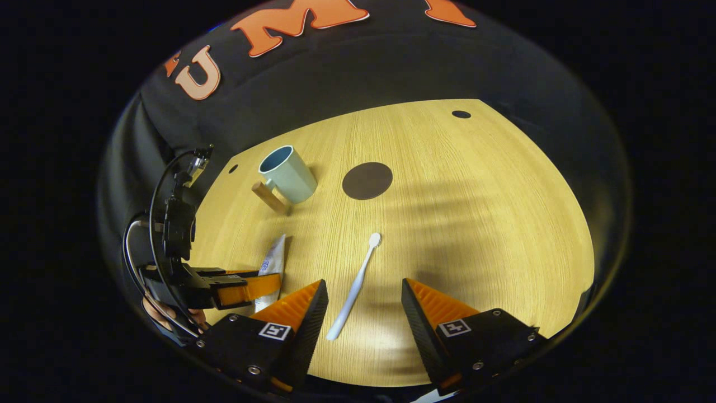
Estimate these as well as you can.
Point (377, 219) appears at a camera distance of 25.3 centimeters.
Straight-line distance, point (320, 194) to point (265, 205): 14.2 centimeters.
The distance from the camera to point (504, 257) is 15.9 centimeters.
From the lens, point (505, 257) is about 16.0 centimeters away.
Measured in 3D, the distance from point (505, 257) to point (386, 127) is 38.8 centimeters.
